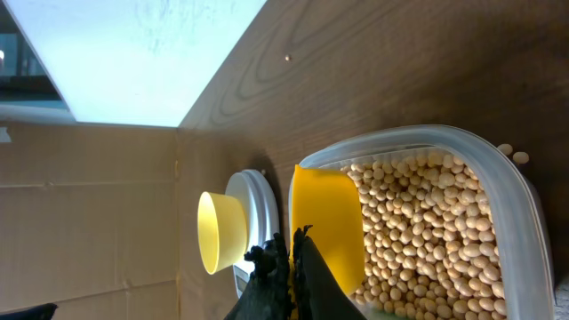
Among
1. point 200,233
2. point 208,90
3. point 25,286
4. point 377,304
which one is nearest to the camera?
point 377,304

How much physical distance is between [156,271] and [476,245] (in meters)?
1.172

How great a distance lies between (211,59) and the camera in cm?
63.4

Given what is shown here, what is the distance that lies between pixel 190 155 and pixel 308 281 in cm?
93.0

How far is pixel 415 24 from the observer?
0.724 ft

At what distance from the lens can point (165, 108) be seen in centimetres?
94.8

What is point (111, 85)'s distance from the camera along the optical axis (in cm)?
75.1

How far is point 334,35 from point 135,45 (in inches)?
17.41

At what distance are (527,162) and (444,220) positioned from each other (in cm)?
5.7

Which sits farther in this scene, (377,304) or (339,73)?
(339,73)

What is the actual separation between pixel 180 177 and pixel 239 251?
0.763 meters

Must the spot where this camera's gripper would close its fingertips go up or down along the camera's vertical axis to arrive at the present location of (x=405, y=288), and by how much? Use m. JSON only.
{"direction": "down", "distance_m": 0.042}

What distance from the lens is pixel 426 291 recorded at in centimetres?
16.1

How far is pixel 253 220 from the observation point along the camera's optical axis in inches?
15.52

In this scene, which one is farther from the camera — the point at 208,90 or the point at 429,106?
the point at 208,90

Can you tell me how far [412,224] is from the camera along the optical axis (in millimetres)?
170

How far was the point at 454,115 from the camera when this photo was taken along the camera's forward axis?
0.635ft

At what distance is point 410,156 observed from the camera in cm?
16.5

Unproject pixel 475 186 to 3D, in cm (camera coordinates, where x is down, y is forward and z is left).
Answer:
(1.3, 13.7, -9.3)

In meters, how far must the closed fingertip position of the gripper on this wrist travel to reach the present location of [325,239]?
0.029

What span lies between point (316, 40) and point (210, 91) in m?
0.466

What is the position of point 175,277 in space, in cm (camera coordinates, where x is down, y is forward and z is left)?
(46.3, 111.4, 41.2)

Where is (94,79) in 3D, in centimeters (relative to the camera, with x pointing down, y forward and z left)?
(-19.4, 70.4, 46.0)

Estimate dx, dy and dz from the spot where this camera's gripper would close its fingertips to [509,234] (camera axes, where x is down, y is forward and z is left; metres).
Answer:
(-0.007, 0.008, -0.083)

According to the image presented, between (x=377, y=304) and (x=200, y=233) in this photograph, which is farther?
(x=200, y=233)

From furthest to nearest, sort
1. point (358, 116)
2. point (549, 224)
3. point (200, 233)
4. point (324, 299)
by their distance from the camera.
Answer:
point (200, 233) → point (358, 116) → point (549, 224) → point (324, 299)

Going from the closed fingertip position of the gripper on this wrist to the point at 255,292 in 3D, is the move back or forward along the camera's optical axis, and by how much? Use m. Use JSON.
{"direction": "back", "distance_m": 0.027}
